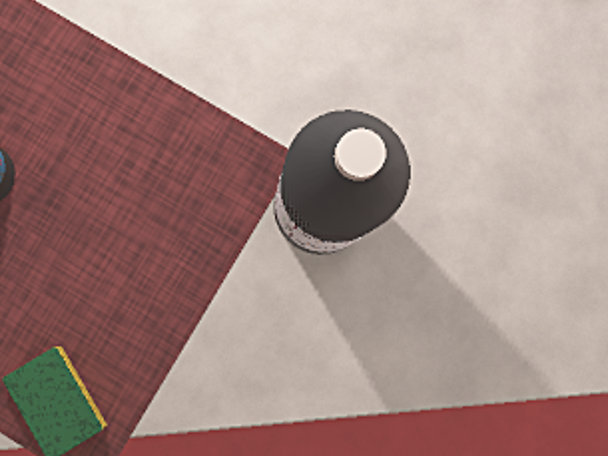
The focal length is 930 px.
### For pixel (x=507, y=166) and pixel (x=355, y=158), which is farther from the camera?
pixel (x=507, y=166)

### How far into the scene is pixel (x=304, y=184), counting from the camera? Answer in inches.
approximately 24.7 inches

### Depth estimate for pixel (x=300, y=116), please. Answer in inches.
approximately 35.0 inches

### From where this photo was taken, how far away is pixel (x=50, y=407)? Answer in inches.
approximately 32.3 inches

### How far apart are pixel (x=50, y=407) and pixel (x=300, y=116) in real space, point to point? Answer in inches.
approximately 14.0 inches

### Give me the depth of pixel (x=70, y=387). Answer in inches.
approximately 32.4 inches

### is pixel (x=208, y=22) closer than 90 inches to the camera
yes

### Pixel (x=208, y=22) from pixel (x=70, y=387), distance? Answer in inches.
approximately 14.5 inches

